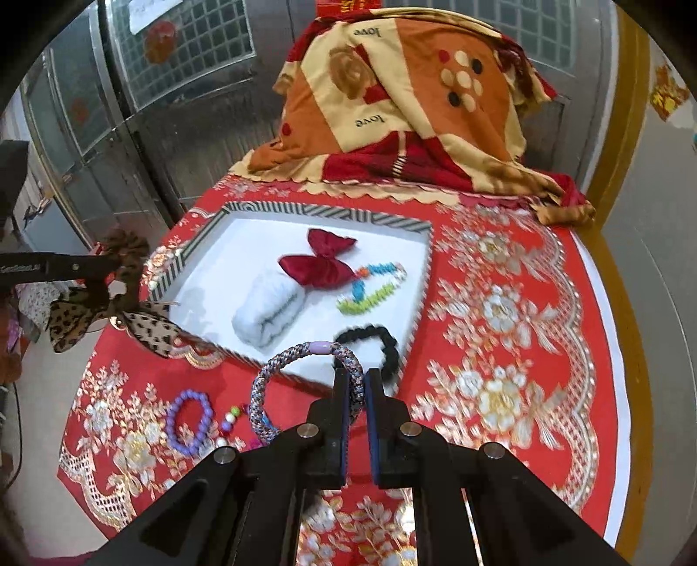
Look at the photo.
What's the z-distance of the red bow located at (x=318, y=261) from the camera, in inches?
The red bow located at (x=318, y=261) sits about 12in away.
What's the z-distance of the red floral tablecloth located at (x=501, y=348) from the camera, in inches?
The red floral tablecloth located at (x=501, y=348) sits about 10in away.
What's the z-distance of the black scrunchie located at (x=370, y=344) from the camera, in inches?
The black scrunchie located at (x=370, y=344) sits about 10in away.
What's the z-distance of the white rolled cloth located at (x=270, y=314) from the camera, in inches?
The white rolled cloth located at (x=270, y=314) sits about 10in away.
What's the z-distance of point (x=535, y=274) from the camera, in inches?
Point (x=535, y=274) sits about 12in away.
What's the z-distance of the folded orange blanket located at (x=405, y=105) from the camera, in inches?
The folded orange blanket located at (x=405, y=105) sits about 16in away.
